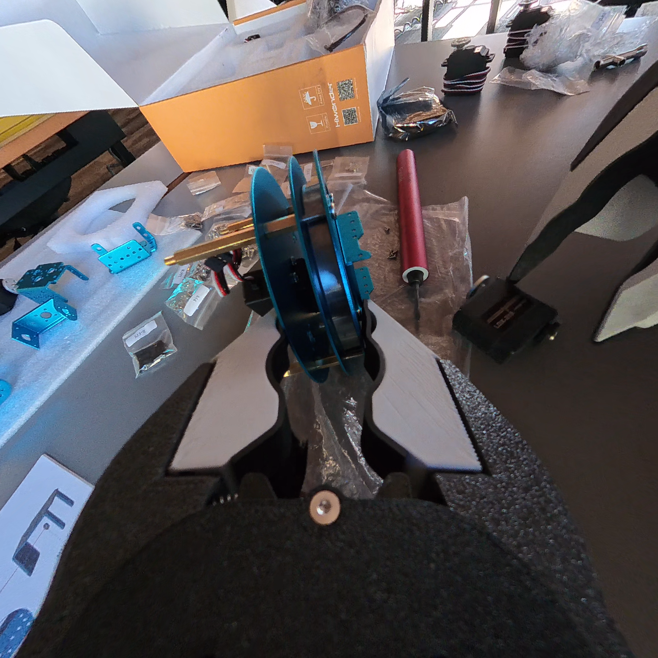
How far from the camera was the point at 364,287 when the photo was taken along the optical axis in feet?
0.49

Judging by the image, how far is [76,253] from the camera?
353 millimetres

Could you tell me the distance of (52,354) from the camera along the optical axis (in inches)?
10.39

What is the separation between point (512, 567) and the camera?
4.4 cm

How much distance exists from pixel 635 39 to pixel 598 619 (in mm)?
528

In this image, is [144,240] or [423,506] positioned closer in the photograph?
[423,506]

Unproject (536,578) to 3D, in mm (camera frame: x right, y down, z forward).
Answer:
(32, 39, 43)

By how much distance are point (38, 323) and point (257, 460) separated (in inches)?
13.81

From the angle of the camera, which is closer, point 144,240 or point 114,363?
point 114,363

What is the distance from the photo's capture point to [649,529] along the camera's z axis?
4.76 inches

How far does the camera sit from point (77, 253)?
0.35 metres

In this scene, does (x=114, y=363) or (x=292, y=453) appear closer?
(x=292, y=453)

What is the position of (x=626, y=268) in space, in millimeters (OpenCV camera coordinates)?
(198, -40, 183)

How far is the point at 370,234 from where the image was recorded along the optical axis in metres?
0.26

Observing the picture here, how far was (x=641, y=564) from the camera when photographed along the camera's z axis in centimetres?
11.6

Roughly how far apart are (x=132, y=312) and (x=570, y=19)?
0.57m

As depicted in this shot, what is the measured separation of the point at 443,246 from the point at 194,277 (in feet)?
0.78

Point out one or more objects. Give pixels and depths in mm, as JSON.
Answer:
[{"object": "red screwdriver", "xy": [413, 220], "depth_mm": 228}, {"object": "open orange box", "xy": [256, 110], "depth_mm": 324}, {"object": "black servo", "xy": [506, 320], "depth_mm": 164}]
